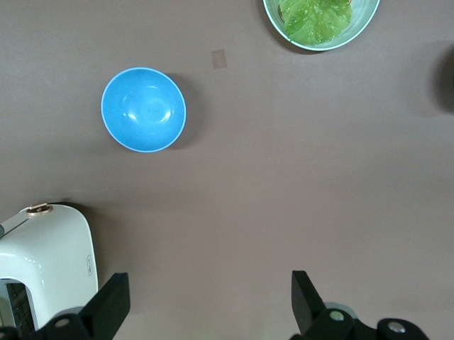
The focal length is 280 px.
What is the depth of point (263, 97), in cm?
49.5
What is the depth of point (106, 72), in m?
0.471
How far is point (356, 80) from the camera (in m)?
0.496
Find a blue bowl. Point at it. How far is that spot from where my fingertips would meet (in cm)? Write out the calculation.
Where the fingertips would meet: pixel (211, 276), depth: about 16.4 cm
Blue bowl: pixel (142, 103), depth: about 47.3 cm
Ahead = object depth - fingertip depth = 47.3 - 16.4 = 30.9 cm
Right of the fingertips: about -13.8 cm
Down from the fingertips: about -18.3 cm
Total distance = sqrt(ahead^2 + right^2 + down^2) = sqrt(30.9^2 + (-13.8)^2 + (-18.3)^2) = 38.5 cm
